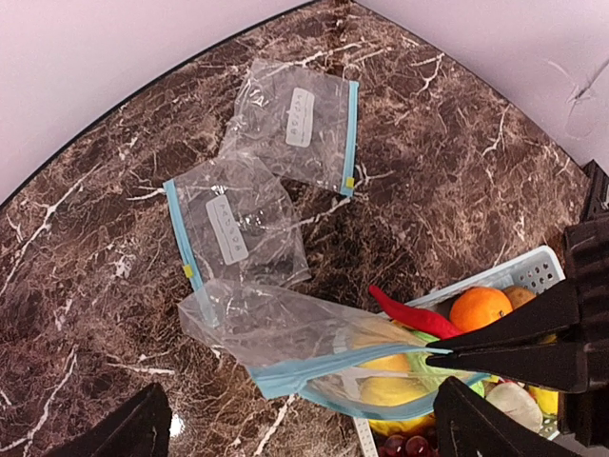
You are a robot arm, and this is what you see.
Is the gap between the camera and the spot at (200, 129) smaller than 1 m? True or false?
true
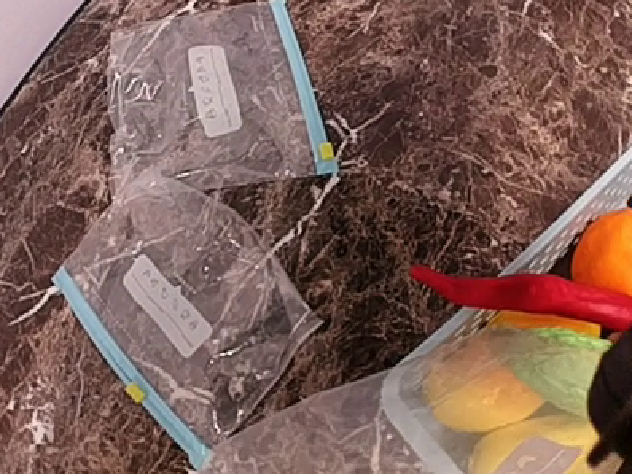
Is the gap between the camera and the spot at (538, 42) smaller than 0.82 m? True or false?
true
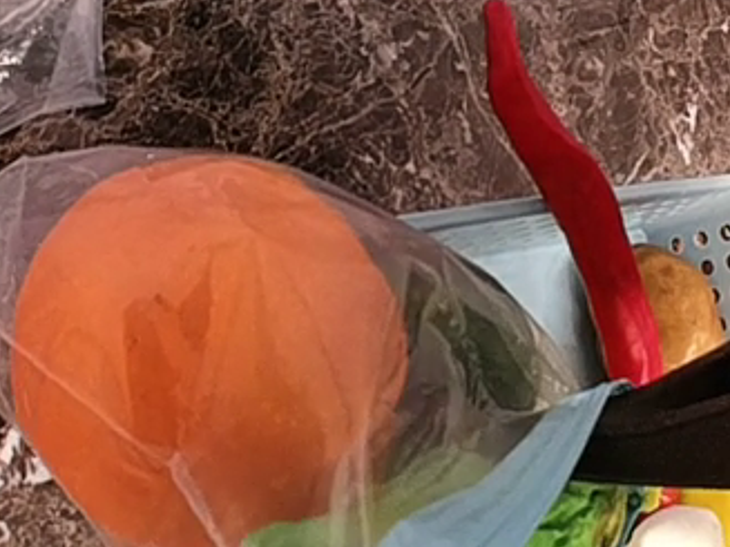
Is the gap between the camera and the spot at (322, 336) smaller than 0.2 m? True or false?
true
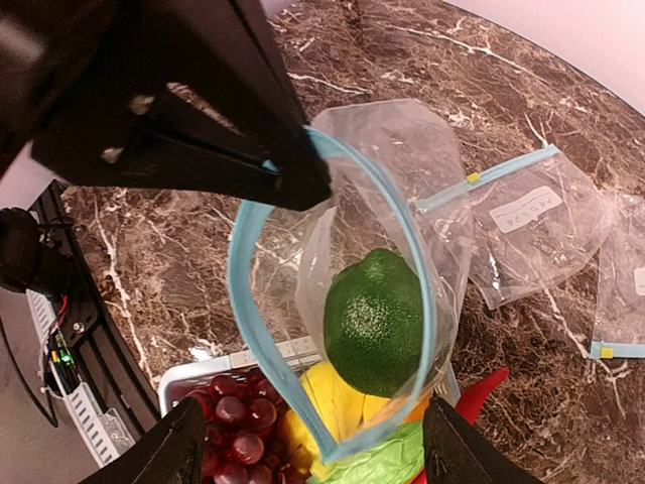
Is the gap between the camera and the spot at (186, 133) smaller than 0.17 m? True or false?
true
